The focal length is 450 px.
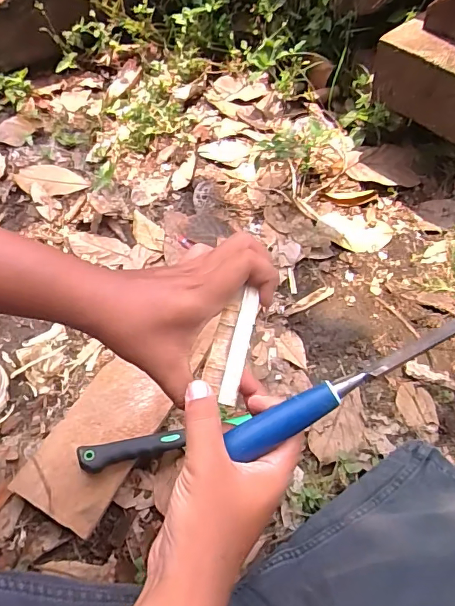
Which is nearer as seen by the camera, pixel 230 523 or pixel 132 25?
pixel 230 523

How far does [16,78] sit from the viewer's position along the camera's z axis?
3.055ft

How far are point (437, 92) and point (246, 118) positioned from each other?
395mm

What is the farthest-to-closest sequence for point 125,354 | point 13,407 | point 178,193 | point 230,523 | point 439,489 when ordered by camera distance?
point 178,193, point 13,407, point 439,489, point 125,354, point 230,523

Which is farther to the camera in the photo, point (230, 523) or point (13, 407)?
point (13, 407)

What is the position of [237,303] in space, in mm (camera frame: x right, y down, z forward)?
(8, 1, 335)

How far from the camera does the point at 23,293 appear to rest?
0.989 ft

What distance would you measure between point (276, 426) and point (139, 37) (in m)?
0.95

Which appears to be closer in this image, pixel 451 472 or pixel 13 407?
pixel 451 472

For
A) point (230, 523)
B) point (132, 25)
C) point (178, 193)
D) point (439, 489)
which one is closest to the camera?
point (230, 523)

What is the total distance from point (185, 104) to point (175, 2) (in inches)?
9.78

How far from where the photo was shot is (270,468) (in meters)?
0.29

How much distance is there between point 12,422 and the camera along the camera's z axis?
61.7cm

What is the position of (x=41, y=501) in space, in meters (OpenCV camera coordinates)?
(-0.216, 0.231, 0.520)

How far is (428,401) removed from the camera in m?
0.63

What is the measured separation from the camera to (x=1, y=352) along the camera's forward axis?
672 mm

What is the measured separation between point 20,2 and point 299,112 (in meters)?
0.59

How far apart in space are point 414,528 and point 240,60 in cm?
94.0

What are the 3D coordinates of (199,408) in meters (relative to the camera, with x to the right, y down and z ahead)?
(-0.019, 0.071, 0.302)

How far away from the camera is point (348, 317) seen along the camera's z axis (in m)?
0.72

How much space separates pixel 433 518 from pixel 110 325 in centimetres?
37.3

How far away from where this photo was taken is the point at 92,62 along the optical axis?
100.2 centimetres

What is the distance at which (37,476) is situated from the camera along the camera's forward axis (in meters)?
0.54
